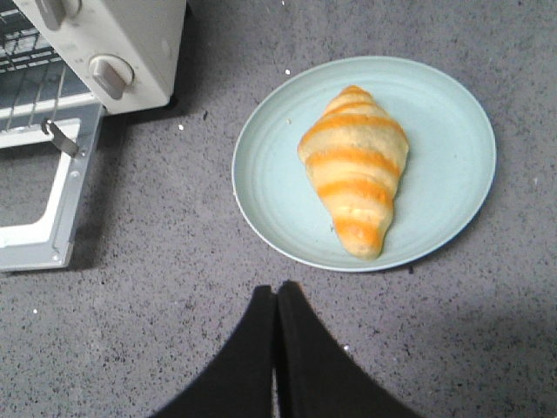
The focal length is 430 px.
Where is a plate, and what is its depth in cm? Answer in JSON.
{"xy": [446, 182], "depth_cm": 32.3}
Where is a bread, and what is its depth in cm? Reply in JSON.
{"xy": [352, 152], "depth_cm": 30.5}
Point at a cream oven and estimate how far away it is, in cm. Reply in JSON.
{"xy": [82, 60], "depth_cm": 35.8}
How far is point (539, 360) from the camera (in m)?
0.258
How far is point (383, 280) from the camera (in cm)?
30.3
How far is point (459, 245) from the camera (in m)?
0.302
